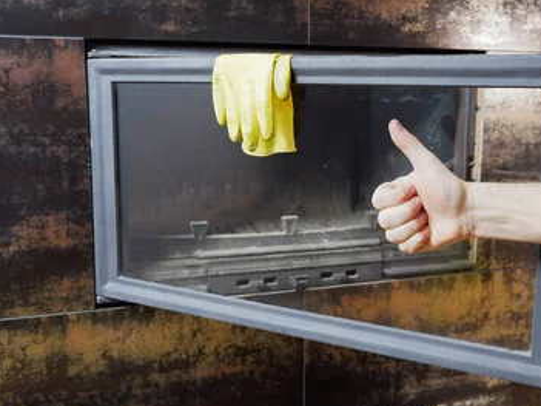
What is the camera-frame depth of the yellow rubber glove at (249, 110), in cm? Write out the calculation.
Opposite edges: (253, 52), (253, 156)
Physical size across the line of sight: about 14.3 cm
Size in pixels = 156 - 52 = 104 px
Focal length: about 760 px
Depth = focal length * physical size / size in pixels = 760 * 14.3 / 104 = 104.5 cm
